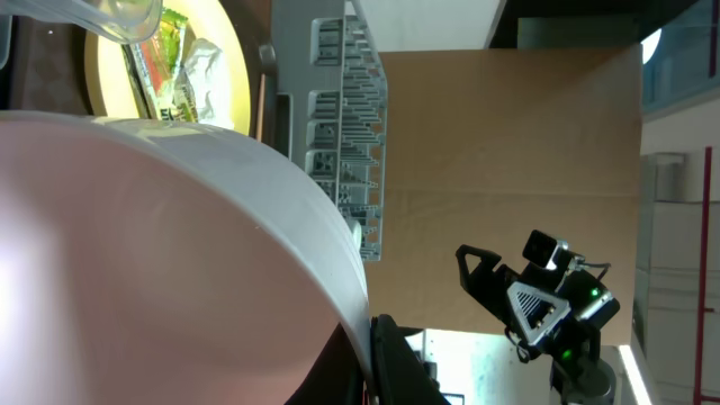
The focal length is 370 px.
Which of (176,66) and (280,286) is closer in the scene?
(280,286)

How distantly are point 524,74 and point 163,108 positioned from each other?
1004 mm

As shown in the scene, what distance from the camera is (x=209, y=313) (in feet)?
0.464

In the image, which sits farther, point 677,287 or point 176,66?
point 677,287

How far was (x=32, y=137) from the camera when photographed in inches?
3.45

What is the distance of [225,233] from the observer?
0.414ft

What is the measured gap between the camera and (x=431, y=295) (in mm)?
1087

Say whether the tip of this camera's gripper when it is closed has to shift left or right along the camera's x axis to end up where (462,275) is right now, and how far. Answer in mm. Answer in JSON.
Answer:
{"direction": "right", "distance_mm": 137}

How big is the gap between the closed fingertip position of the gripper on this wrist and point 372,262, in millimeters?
1021

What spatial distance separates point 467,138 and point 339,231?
3.345 ft

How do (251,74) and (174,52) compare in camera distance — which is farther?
(251,74)

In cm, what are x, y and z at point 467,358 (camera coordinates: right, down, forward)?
(79.9, 118.3, 277.5)

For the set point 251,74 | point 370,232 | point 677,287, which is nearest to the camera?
point 251,74

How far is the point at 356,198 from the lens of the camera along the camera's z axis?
0.957m

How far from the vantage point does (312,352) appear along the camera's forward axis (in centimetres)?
13.4

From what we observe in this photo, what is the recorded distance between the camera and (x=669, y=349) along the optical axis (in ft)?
8.936

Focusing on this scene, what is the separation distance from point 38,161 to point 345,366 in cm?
9.7

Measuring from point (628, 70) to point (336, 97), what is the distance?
94.6cm

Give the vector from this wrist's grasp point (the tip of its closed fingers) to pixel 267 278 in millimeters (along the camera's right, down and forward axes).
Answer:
(-33, -7, 36)

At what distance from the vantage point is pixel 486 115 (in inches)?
41.14

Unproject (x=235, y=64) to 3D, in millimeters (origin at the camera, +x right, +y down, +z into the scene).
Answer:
(-129, -141, 370)

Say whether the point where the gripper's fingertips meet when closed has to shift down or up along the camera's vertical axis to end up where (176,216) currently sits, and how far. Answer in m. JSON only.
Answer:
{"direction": "up", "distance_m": 0.029}

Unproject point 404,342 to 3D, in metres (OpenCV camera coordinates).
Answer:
(0.009, 0.029, 0.075)

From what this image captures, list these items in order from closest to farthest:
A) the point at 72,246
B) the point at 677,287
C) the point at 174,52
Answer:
the point at 72,246, the point at 174,52, the point at 677,287

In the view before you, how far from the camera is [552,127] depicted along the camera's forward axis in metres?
1.023

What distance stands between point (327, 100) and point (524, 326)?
364 mm

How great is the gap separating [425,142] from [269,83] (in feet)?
2.209
